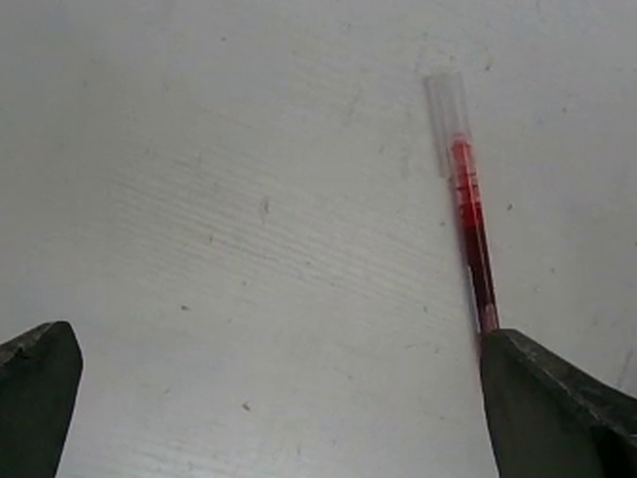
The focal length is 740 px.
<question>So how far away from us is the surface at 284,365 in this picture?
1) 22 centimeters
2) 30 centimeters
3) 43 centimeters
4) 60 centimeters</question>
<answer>2)</answer>
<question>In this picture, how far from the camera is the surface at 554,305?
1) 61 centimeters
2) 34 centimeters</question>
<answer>2)</answer>
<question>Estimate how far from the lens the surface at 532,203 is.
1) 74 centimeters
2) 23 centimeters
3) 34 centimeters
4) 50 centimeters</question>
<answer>3)</answer>
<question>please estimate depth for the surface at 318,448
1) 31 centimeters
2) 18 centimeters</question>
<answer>1)</answer>
